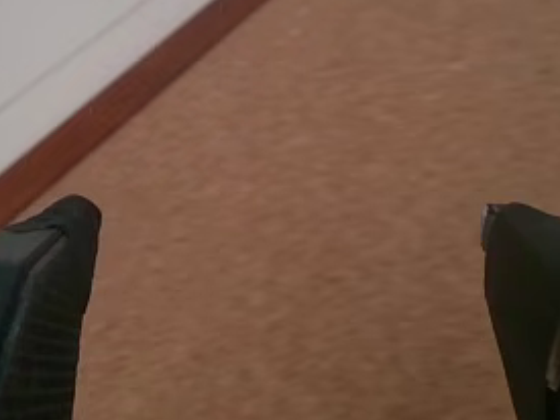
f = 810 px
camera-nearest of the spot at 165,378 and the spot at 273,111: spot at 165,378
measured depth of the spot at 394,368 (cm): 20
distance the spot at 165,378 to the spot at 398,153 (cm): 10
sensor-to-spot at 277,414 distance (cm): 19
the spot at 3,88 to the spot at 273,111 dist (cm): 12
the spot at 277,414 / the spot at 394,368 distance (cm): 3
